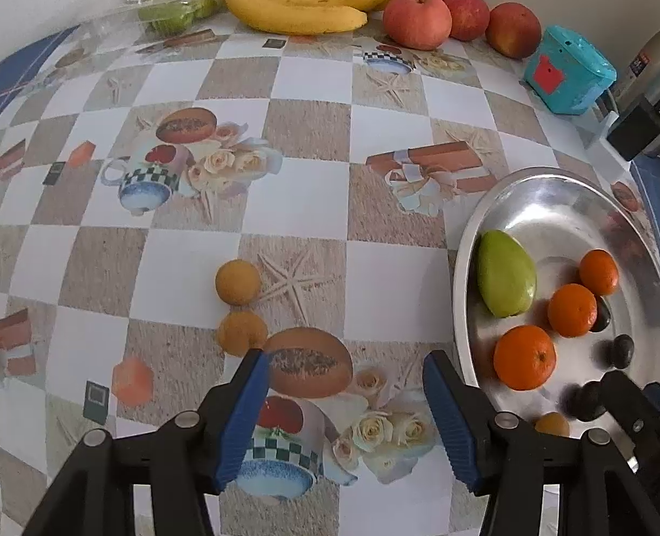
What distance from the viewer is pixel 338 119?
0.239 metres

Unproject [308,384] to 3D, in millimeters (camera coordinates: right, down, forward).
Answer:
(-12, 63, 173)

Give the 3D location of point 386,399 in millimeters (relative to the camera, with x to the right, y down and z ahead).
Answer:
(31, 73, 172)

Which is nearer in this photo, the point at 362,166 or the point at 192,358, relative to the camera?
the point at 192,358

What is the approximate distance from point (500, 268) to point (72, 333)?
27.1 centimetres

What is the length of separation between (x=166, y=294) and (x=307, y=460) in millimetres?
126

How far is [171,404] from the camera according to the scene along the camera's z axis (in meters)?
0.161

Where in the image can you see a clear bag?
(174, 3)

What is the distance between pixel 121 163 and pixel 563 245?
0.356m

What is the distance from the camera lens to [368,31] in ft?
0.975

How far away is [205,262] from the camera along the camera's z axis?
0.193 meters

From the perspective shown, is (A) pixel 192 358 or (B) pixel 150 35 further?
(B) pixel 150 35

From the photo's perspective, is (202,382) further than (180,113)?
No

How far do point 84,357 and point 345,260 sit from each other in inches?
7.10

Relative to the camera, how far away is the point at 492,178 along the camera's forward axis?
0.232 meters

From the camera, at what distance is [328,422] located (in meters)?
0.165

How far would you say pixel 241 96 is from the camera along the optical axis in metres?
0.242

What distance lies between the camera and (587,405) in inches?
6.25

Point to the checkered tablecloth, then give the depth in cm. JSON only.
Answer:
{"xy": [294, 146], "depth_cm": 22.7}
